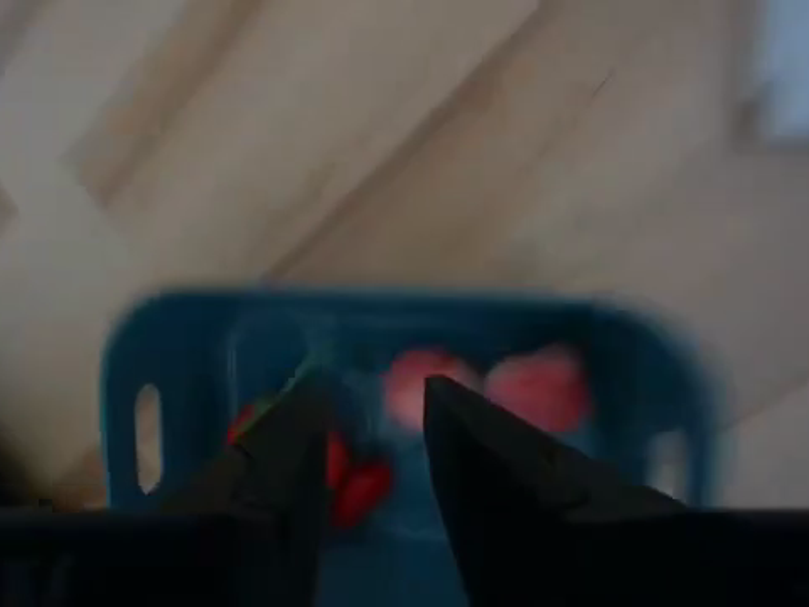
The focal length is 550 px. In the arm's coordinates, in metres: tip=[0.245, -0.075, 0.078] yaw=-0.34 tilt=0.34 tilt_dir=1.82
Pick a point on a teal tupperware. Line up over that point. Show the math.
Teal tupperware: pixel (396, 413)
Going straight down, the gripper lands at: (401, 346)
Error right in the image: about 0.000 m
Error up in the image: about -0.020 m
Image right, in the arm's axes = (cos(yaw), sin(yaw)) = (cos(-0.34), sin(-0.34)) = (0.943, -0.333)
Image up, in the arm's axes = (-sin(yaw), cos(yaw)) = (0.333, 0.943)
Move = error right * image right + error up * image up = 0.000 * (0.943, -0.333) + (-0.020) * (0.333, 0.943) = (-0.007, -0.019) m
Target = tip + move = (0.245, -0.075) + (-0.007, -0.019) = (0.238, -0.094) m
Length of the move = sqrt((-0.007)^2 + (-0.019)^2) = 0.02025 m
Lined up already (within 0.02 m)? 0.02025 >= 0.02, so no
